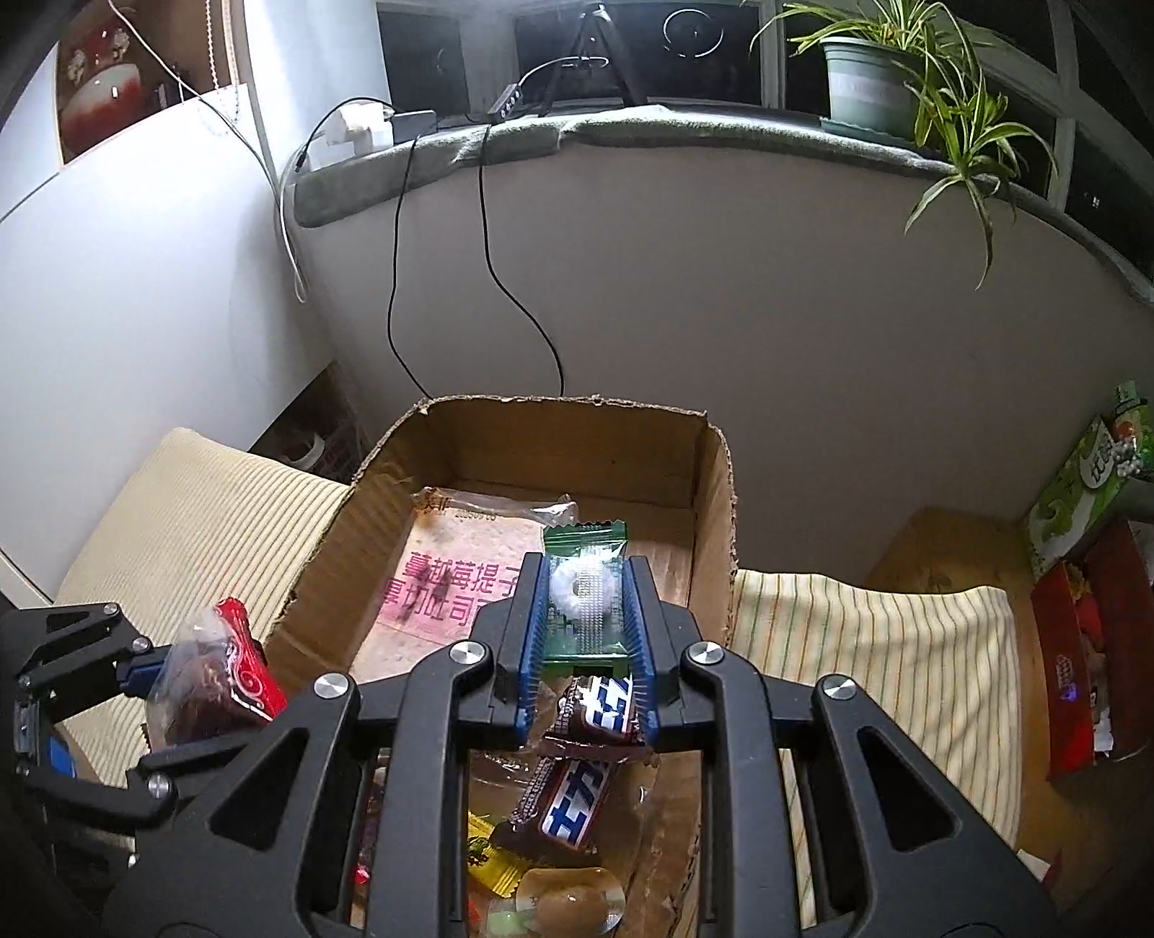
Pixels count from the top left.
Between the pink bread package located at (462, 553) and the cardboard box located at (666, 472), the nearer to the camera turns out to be the pink bread package.
